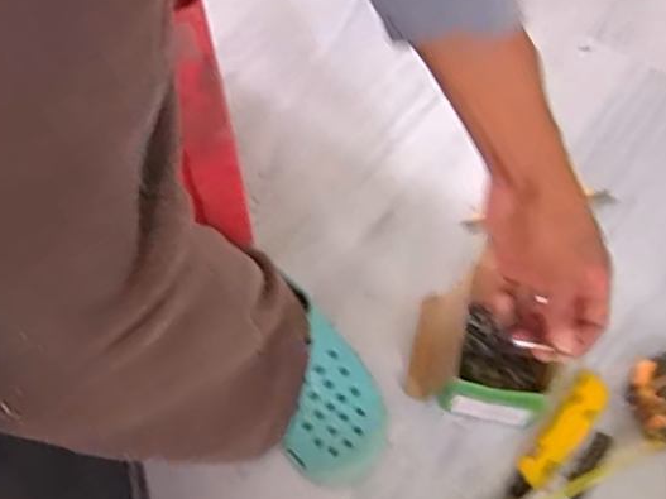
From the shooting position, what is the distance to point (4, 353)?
0.261m

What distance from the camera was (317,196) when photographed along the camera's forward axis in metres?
0.824

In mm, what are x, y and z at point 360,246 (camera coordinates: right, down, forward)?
(31, -3, 799)

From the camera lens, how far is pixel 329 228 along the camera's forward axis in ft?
2.667

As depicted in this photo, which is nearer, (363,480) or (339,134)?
(363,480)

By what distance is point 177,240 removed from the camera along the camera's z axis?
341mm

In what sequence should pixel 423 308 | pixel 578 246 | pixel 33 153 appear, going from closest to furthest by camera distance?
1. pixel 33 153
2. pixel 578 246
3. pixel 423 308

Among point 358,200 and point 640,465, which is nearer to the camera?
point 640,465

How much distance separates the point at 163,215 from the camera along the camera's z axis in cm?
34.3

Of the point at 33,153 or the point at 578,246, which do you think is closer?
the point at 33,153

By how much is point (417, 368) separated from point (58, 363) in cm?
50.8

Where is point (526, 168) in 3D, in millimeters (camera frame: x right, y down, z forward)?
(124, -52, 454)

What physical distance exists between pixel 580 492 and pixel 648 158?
1.396 ft

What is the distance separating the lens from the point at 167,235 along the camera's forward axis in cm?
33.8

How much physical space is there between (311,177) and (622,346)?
387 mm

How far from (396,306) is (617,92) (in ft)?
1.438

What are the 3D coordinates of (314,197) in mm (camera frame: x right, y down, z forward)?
(-22, -61, 824)

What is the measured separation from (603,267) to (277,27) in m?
0.748

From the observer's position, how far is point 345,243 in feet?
2.642

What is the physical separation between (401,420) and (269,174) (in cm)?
32.4

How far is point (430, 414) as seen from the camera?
71.6 cm

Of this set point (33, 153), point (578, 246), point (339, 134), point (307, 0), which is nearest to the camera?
point (33, 153)

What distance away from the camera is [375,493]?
0.680 m
